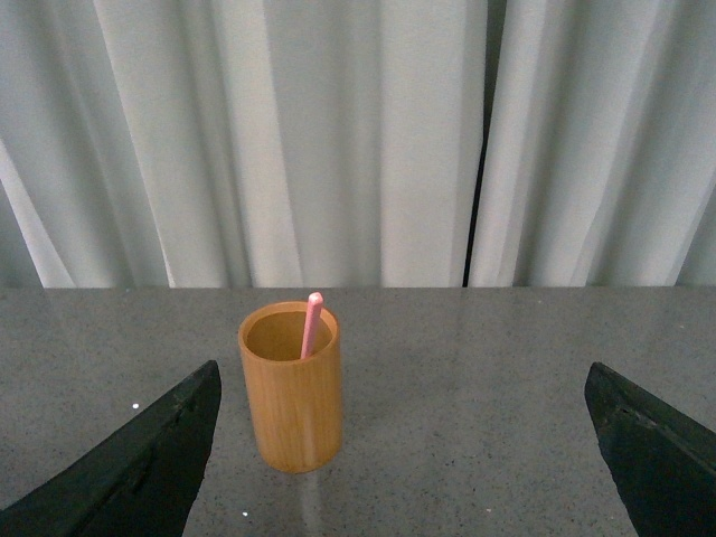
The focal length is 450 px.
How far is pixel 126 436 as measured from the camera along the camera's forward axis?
0.074 meters

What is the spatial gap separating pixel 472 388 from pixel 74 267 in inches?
23.19

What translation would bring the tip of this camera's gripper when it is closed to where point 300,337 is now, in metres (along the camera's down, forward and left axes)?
(0.035, 0.305, 0.061)

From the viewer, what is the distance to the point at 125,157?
2.021 ft

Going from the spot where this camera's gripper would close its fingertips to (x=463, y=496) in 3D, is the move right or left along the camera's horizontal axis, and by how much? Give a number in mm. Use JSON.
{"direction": "right", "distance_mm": 80}

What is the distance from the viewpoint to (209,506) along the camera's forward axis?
0.369 meters

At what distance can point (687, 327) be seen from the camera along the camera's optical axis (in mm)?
572

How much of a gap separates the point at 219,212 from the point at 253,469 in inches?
14.90

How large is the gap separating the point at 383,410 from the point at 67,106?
54.4 cm

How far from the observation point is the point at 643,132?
0.591 meters

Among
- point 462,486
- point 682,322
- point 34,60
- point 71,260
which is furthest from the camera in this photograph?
point 71,260

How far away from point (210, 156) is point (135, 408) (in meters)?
0.333

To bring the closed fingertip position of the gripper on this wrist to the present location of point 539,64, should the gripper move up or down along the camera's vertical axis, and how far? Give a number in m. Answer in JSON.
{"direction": "up", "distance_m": 0.255}

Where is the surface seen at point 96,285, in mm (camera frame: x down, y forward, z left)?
(18, 681, 404)

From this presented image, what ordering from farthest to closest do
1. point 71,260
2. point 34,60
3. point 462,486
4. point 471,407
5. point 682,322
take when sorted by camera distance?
point 71,260, point 682,322, point 34,60, point 471,407, point 462,486

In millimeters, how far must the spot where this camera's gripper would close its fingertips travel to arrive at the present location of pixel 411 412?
375

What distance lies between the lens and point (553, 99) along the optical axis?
1.826ft

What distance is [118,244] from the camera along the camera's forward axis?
0.691 m

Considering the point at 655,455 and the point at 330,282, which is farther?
the point at 330,282

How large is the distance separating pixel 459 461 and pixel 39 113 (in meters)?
0.624

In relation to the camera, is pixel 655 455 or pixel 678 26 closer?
pixel 655 455

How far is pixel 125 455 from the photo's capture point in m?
0.070

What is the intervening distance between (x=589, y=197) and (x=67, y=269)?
74.5 cm

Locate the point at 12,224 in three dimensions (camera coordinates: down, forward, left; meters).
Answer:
(-0.072, 0.639, 0.502)

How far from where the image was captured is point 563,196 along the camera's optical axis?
606 millimetres

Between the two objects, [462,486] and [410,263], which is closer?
[462,486]

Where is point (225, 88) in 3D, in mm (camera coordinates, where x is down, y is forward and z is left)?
(-227, 543, 164)
